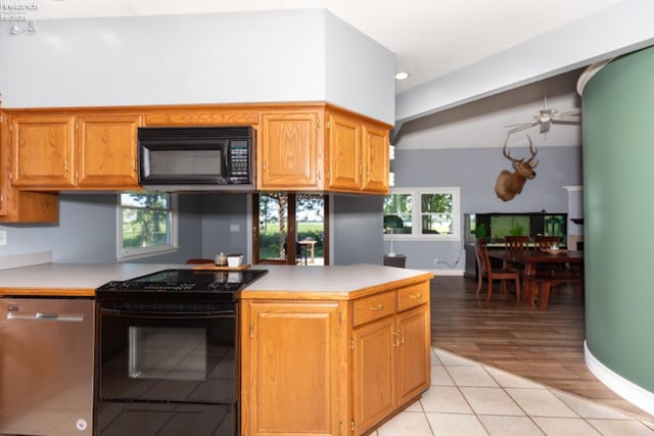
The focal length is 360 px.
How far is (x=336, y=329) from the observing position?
1.94 metres

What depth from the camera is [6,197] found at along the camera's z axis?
2473 mm

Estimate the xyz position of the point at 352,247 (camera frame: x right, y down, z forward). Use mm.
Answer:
(407, 482, 5805)

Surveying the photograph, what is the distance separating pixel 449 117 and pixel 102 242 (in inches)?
239

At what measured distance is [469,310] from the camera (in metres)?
4.91

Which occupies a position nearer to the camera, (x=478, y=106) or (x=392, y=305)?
(x=392, y=305)

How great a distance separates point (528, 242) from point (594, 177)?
4079 mm

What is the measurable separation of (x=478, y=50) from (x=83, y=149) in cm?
308

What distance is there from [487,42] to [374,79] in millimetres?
935

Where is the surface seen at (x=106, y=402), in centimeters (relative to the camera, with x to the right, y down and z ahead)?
(-122, 103, 198)

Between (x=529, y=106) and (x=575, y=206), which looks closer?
(x=529, y=106)

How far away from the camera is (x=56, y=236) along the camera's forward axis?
2951mm

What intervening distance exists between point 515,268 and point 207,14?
623 cm

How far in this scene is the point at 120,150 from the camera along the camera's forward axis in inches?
96.9

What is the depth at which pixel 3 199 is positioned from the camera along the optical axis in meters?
2.46

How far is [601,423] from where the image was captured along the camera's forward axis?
2258mm

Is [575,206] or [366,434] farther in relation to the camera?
[575,206]

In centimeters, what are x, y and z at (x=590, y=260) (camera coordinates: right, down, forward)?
(222, 36, 300)

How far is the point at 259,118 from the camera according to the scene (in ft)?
7.96

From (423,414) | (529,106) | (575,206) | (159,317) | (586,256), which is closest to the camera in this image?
(159,317)

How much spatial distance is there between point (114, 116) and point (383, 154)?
1.96 metres

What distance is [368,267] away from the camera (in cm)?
284

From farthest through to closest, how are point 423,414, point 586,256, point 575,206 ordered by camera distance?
point 575,206, point 586,256, point 423,414
